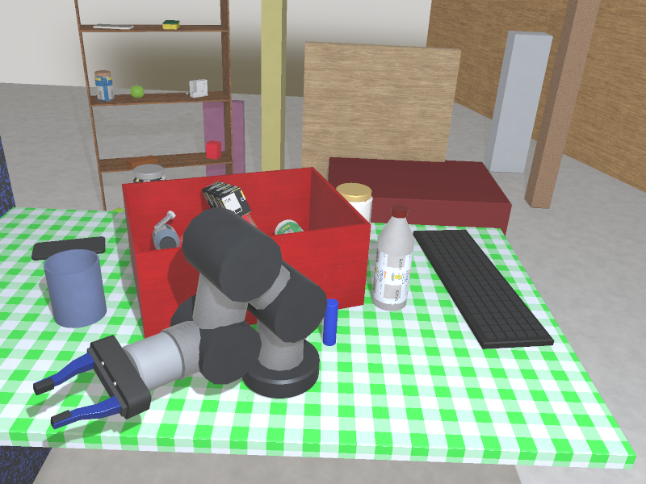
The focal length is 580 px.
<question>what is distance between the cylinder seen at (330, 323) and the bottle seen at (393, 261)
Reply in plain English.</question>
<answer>It's about 17.0 cm.</answer>
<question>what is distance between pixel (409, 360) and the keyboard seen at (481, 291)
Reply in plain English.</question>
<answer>It's about 25.8 cm.</answer>
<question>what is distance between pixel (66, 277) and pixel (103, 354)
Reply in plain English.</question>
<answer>It's about 27.7 cm.</answer>
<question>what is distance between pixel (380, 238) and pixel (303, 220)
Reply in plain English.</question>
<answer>It's about 31.2 cm.</answer>
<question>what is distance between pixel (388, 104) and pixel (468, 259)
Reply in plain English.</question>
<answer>It's about 160.5 cm.</answer>
